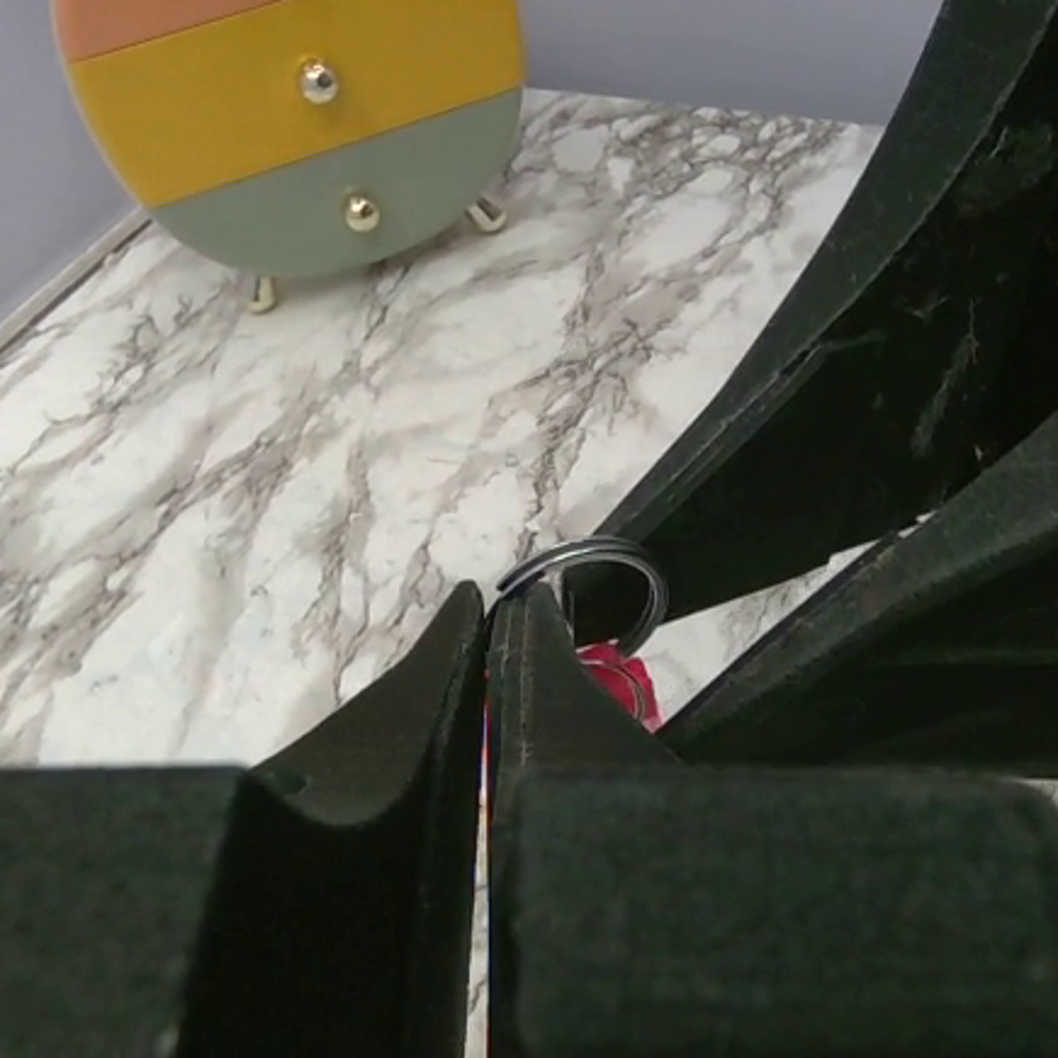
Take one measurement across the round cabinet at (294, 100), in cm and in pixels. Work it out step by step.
Real size ≈ 23.0 cm
Edges: (76, 100), (521, 100)
Size in the image = 521 - 76 = 445 px
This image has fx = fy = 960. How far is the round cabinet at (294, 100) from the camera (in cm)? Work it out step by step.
Depth = focal length * real size / size in the image = 960 * 23.0 / 445 = 49.6 cm
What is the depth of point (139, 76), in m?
0.461
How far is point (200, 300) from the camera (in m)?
0.611
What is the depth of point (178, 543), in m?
0.478
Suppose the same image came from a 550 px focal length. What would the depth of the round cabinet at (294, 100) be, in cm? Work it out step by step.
Depth = focal length * real size / size in the image = 550 * 23.0 / 445 = 28.4 cm
